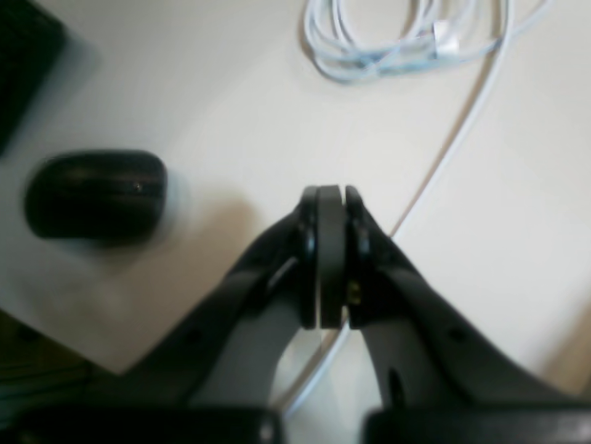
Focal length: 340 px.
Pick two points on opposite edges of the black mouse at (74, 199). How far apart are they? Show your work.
Real size ≈ 10.0 cm
Edge pixels: (23, 199), (165, 199)
Size in pixels = 165 − 23 = 142 px
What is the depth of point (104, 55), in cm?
27.6
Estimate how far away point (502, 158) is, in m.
0.176
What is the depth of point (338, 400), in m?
0.177
